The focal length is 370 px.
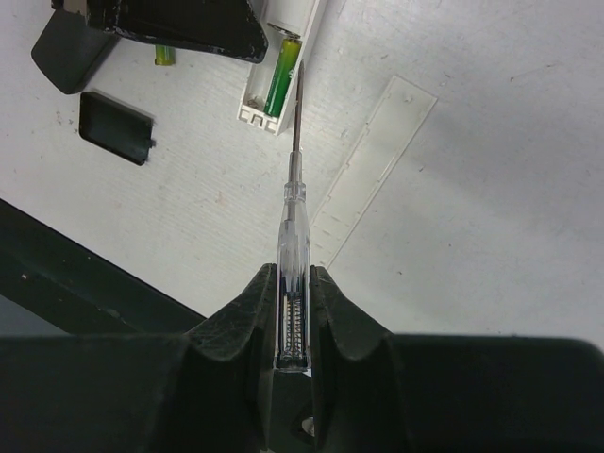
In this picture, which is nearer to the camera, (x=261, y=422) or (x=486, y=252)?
(x=261, y=422)

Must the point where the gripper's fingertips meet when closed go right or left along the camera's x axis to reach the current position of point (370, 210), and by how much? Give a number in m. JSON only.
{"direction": "right", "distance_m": 0.052}

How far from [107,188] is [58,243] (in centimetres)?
9.9

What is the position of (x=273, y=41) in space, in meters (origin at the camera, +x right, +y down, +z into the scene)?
(-0.016, -0.111, 0.224)

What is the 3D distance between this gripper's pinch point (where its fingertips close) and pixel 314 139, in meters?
0.125

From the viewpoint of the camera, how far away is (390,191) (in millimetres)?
249

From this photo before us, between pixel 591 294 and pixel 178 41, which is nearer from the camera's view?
pixel 178 41

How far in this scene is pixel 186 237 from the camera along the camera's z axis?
1.034 feet

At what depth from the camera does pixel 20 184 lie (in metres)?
0.340

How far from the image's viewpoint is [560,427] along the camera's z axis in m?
0.029

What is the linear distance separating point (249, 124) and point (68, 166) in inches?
7.22

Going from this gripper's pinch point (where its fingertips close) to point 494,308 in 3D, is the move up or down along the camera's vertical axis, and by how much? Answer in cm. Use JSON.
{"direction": "down", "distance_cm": 4.2}

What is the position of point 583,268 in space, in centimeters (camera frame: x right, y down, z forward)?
(18.4, 2.8, 23.8)

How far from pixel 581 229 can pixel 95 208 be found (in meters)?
0.371

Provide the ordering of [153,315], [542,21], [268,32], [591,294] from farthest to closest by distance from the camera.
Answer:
[153,315] > [591,294] > [268,32] > [542,21]

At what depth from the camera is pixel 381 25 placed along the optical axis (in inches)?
8.16

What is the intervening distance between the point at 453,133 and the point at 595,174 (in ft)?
0.274

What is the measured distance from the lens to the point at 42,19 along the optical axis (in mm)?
260

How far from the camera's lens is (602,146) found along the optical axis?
0.205 metres

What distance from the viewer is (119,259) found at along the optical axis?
34.9 centimetres

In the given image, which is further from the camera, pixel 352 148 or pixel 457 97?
pixel 352 148

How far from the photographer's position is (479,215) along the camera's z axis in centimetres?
24.1

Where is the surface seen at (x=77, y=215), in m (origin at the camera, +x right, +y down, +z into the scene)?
(-0.204, -0.009, 0.338)

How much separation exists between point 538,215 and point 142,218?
298 mm

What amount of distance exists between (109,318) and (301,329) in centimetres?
34.1

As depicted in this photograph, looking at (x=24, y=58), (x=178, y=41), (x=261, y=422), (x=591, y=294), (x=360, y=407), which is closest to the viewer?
(x=360, y=407)

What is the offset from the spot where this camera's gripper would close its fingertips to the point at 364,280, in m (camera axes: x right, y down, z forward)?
(0.053, 0.024, 0.138)
